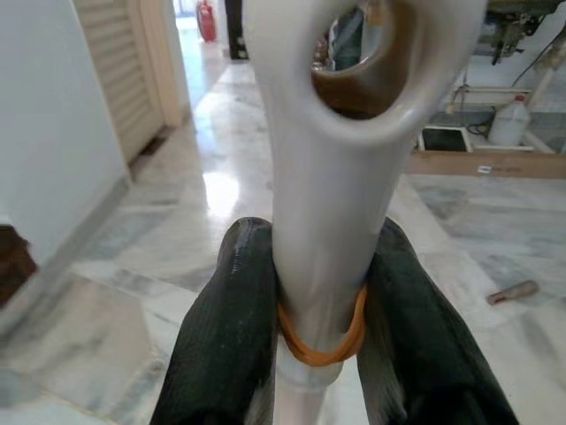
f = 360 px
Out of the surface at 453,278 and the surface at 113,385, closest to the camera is the surface at 113,385.
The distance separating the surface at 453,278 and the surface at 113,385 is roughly 100.0 cm.
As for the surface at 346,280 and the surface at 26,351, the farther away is the surface at 26,351.
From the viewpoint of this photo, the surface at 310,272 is 6.9 cm away.
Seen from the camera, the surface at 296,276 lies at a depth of 7.1 cm.
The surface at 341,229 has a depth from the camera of 6.3 cm.
